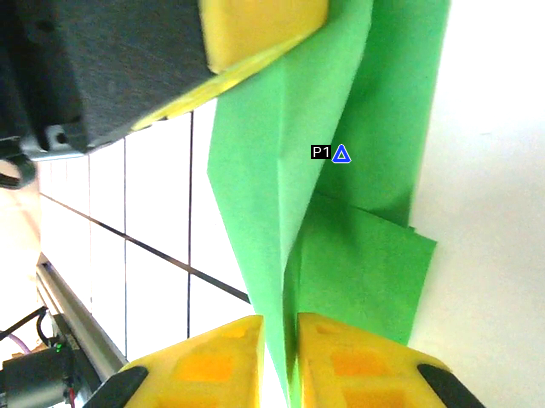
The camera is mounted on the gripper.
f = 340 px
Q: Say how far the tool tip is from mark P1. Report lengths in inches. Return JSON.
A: {"answer_in": 2.2}
